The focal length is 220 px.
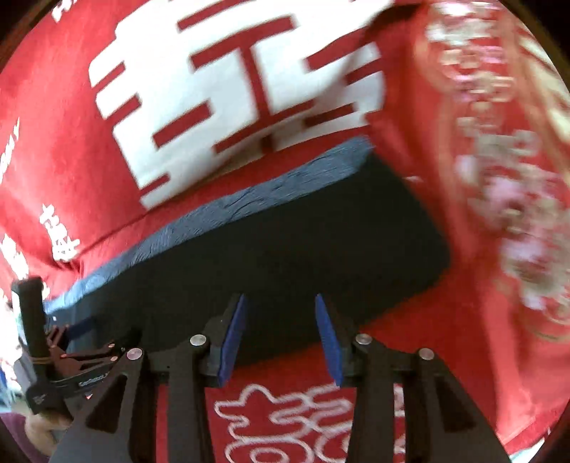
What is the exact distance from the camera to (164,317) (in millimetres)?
183

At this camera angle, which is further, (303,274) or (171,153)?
(171,153)

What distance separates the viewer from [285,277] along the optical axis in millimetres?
176

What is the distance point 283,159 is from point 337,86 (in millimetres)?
116

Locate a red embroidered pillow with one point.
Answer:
(499, 178)

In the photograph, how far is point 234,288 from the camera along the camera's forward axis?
0.182 m

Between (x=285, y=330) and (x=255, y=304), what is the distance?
0.033 meters

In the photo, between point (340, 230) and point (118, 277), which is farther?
point (118, 277)

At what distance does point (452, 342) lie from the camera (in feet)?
0.384

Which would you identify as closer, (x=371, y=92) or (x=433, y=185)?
(x=433, y=185)

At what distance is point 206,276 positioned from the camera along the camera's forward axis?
194mm

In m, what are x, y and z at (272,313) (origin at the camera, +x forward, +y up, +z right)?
(0.167, -0.058, -0.008)

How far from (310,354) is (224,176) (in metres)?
0.233

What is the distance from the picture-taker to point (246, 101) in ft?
0.633

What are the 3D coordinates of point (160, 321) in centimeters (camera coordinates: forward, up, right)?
(18.1, -7.8, -11.9)

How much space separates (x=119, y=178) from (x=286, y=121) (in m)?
0.226

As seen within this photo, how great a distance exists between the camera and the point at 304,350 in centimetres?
15.5

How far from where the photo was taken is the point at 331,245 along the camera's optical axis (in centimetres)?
17.5
